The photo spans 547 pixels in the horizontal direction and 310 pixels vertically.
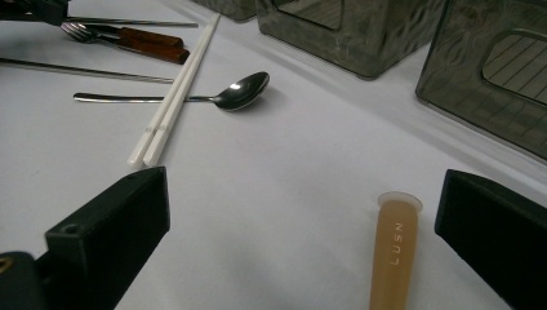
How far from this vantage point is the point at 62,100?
259 millimetres

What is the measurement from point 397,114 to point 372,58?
5.0cm

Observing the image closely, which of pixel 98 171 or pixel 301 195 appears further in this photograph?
pixel 98 171

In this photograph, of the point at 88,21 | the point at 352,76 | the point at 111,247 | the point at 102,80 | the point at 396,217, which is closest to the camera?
the point at 111,247

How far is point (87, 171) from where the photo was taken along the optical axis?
0.194 meters

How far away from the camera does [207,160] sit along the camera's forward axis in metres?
0.188

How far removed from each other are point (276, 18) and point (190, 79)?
10.1 centimetres

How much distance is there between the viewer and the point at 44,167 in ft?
0.661

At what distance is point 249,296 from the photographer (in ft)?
0.420

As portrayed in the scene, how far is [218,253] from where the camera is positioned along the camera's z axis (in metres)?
0.144

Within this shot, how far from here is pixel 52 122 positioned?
0.779ft

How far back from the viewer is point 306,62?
9.96 inches

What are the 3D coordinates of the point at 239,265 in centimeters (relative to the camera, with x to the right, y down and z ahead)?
(-1.7, 5.5, 13.8)

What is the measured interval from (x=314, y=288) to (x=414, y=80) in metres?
0.176

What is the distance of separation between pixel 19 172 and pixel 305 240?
0.210 meters

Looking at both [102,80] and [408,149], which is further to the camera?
[102,80]

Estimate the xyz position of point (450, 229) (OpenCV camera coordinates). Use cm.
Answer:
(5.3, 2.2, 8.4)
